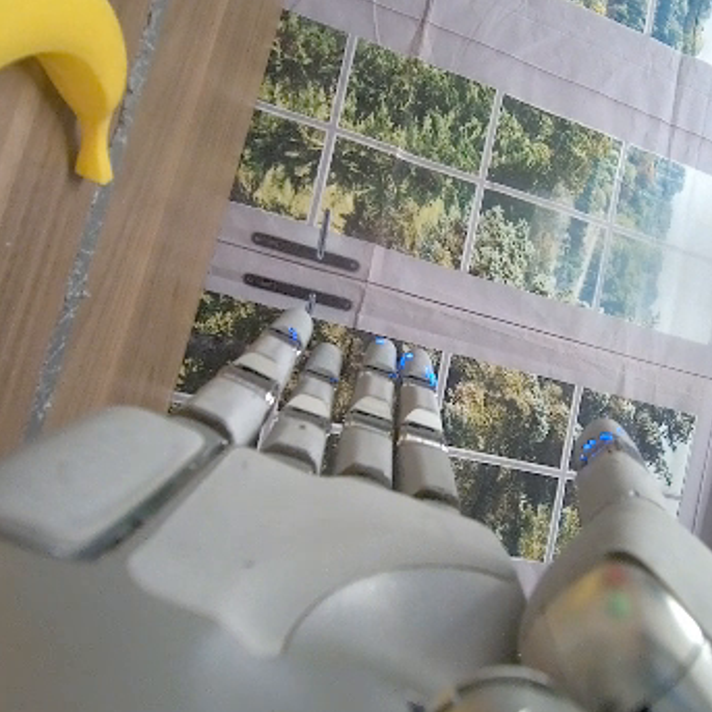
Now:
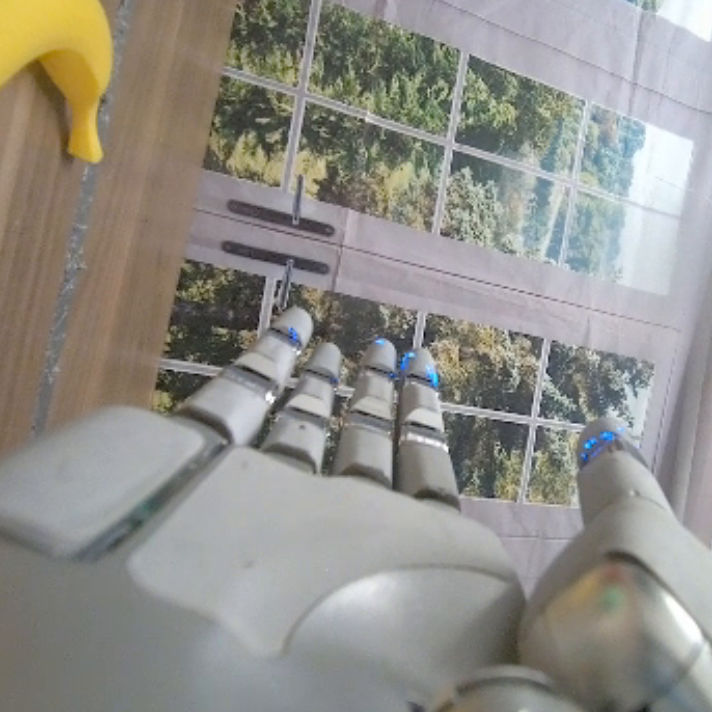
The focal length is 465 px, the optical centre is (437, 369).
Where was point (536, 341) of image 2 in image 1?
[567, 388]
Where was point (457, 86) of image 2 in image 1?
[491, 124]
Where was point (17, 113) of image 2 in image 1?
[16, 124]
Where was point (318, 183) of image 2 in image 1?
[345, 218]
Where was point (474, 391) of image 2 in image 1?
[499, 439]
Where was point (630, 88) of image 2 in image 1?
[668, 130]
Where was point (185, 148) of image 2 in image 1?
[211, 178]
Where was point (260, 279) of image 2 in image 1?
[280, 313]
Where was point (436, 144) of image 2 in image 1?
[468, 181]
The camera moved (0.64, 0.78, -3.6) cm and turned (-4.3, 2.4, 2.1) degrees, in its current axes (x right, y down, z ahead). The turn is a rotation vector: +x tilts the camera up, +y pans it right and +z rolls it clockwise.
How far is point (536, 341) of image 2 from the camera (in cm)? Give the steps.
Match in image 1: (567, 388)
Lens distortion: small
Corrected for the turn = (567, 388) rotated by (4.3, -2.4, -2.1) degrees = (546, 349)
Shift in x = 546 - 536 = 10 px
Pixels from centre = 546 - 437 = 109 px
Depth = (focal length * move right - pixels from centre * move ahead) / shift = (465 * 0.64 - 109 * (-3.6)) / 10 = (297.6 - (-392.4)) / 10 = 690 / 10 = 69.0 cm
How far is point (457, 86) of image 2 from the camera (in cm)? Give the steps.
Match in image 1: (491, 124)
Lens distortion: small, but non-square pixels can throw off triangulation
Depth by eye ≈ 63.5 cm
